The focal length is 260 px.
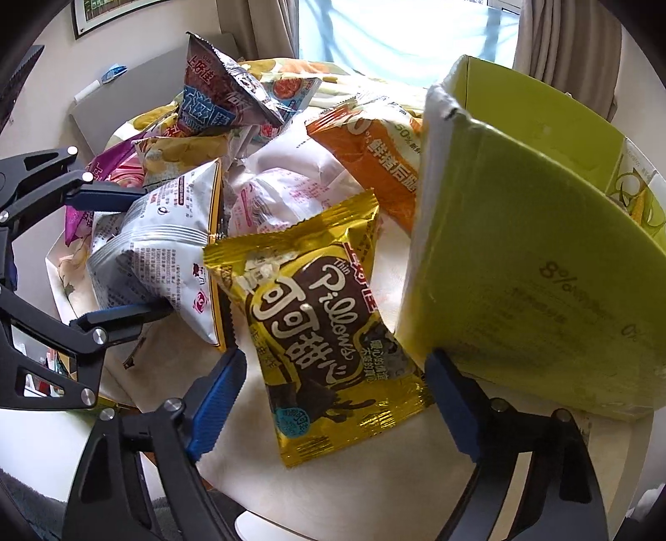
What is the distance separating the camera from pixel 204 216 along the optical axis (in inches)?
5.31

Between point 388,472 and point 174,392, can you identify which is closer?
point 388,472

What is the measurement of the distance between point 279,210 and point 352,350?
0.10 m

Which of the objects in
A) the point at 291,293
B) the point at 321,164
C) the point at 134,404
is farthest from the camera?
the point at 321,164

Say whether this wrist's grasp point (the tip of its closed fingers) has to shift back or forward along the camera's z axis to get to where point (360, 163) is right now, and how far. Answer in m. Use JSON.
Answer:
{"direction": "forward", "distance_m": 0.047}

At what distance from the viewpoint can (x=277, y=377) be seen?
0.292ft

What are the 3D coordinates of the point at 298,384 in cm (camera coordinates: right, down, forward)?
(-1.3, 3.9, 9.1)

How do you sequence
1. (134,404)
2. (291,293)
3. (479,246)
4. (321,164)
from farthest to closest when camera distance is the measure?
(321,164) > (134,404) > (291,293) > (479,246)

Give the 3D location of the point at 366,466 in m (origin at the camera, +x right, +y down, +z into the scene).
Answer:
(0.017, 0.090, 0.101)

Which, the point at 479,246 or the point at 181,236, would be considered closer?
the point at 479,246

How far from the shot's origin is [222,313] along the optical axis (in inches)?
5.42

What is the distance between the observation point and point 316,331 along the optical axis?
85 mm

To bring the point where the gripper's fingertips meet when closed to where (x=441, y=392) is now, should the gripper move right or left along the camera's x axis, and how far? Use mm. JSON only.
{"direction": "right", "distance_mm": 42}

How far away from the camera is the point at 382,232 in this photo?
0.589 feet

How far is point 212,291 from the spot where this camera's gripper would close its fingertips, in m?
0.07

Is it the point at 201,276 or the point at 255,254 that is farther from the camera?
the point at 201,276

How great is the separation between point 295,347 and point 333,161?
18.4 cm

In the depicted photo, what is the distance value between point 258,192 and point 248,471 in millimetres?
157

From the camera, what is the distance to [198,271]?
0.12m

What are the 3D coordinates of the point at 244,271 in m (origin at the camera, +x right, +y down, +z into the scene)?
(-0.032, -0.004, 0.089)

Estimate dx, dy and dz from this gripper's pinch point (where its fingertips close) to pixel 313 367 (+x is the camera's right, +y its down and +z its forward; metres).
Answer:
(-0.008, -0.006, -0.039)

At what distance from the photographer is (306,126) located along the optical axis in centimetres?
16.3

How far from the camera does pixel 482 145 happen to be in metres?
0.04

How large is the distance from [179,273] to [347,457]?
0.12 meters

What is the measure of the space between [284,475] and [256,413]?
3.6 cm

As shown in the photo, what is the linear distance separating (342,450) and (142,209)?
169 mm

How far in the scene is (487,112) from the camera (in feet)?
0.72
